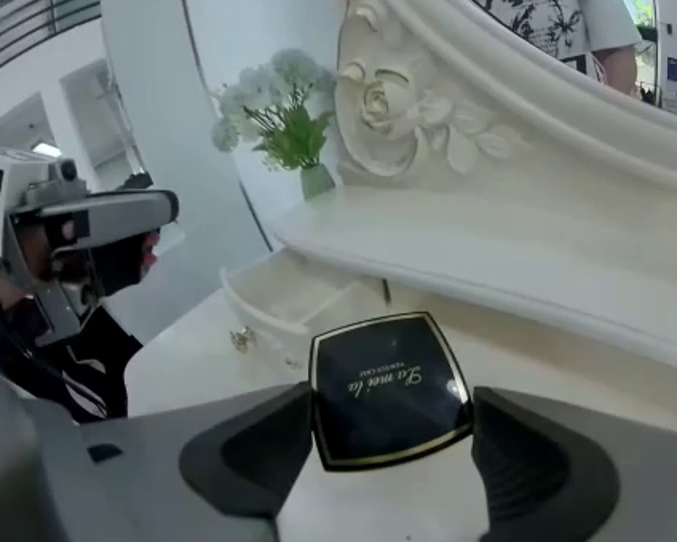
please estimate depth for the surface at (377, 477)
About 13.4 cm
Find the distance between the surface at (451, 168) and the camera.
About 20.5 cm
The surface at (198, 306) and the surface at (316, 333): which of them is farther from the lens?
The surface at (198, 306)
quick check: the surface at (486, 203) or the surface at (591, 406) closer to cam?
The surface at (591, 406)
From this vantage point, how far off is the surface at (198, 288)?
About 83.6 cm
